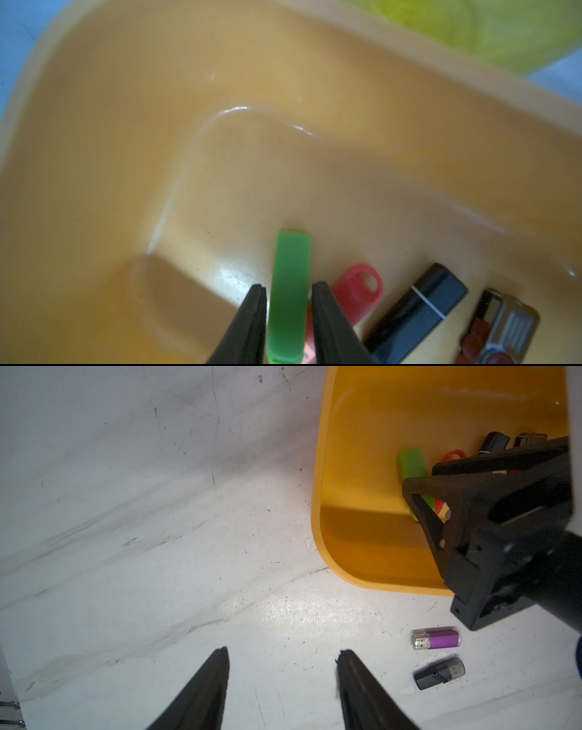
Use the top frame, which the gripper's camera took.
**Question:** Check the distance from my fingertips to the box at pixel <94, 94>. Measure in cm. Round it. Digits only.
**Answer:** 11

